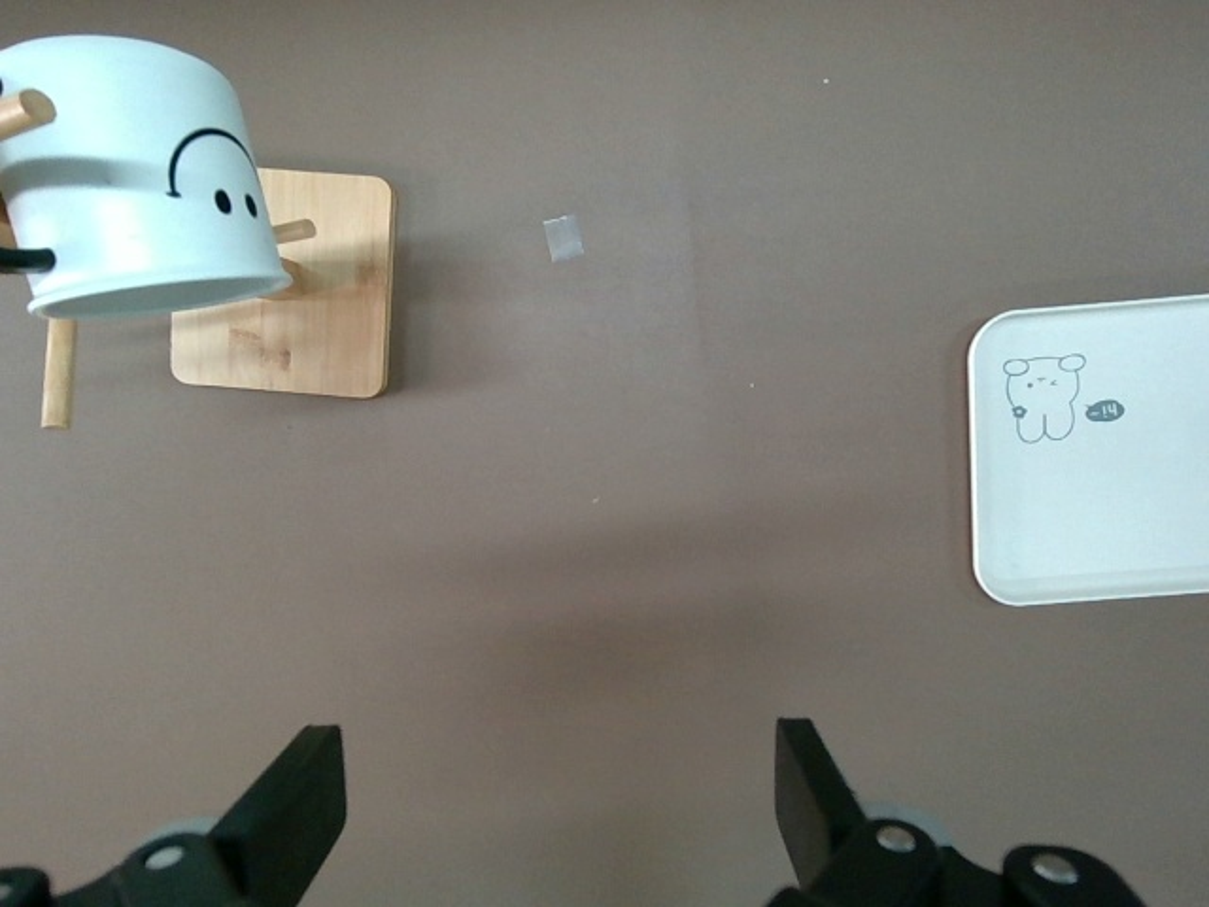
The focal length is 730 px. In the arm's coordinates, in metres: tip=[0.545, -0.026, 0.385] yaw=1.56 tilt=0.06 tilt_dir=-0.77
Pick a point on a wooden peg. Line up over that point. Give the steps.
Wooden peg: at (61, 331)
Going straight down, the gripper lands at: (619, 475)
Error right in the image ≈ -0.234 m
Error up in the image ≈ 0.102 m
Image right, in the arm's axes = (cos(yaw), sin(yaw)) = (cos(1.56), sin(1.56)) = (0.011, 1.000)
Image up, in the arm's axes = (-sin(yaw), cos(yaw)) = (-1.000, 0.011)
Move = error right · image right + error up · image up = -0.234 · (0.011, 1.000) + 0.102 · (-1.000, 0.011) = (-0.105, -0.233) m
Target = tip + move = (0.545, -0.026) + (-0.105, -0.233) = (0.440, -0.259) m
Distance to move = √((-0.105)² + (-0.233)²) = 0.256 m
Lined up already (within 0.02 m)? 0.256 ≥ 0.02, so no
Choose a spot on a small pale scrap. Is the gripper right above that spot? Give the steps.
Small pale scrap: at (563, 240)
Going straight down, the gripper lands at: (619, 475)
Error right in the image ≈ -0.038 m
Error up in the image ≈ 0.173 m
Image right, in the arm's axes = (cos(yaw), sin(yaw)) = (cos(1.56), sin(1.56)) = (0.011, 1.000)
Image up, in the arm's axes = (-sin(yaw), cos(yaw)) = (-1.000, 0.011)
Move = error right · image right + error up · image up = -0.038 · (0.011, 1.000) + 0.173 · (-1.000, 0.011) = (-0.173, -0.036) m
Target = tip + move = (0.545, -0.026) + (-0.173, -0.036) = (0.372, -0.062) m
Distance to move = √((-0.173)² + (-0.036)²) = 0.177 m
Lined up (within 0.02 m)? 0.177 ≥ 0.02, so no
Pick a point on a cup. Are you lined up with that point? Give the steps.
Cup: at (133, 193)
Going straight down, the gripper lands at: (619, 475)
Error right in the image ≈ -0.163 m
Error up in the image ≈ 0.147 m
Image right, in the arm's axes = (cos(yaw), sin(yaw)) = (cos(1.56), sin(1.56)) = (0.011, 1.000)
Image up, in the arm's axes = (-sin(yaw), cos(yaw)) = (-1.000, 0.011)
Move = error right · image right + error up · image up = -0.163 · (0.011, 1.000) + 0.147 · (-1.000, 0.011) = (-0.149, -0.161) m
Target = tip + move = (0.545, -0.026) + (-0.149, -0.161) = (0.396, -0.187) m
Distance to move = √((-0.149)² + (-0.161)²) = 0.219 m
Lined up (within 0.02 m)? 0.219 ≥ 0.02, so no
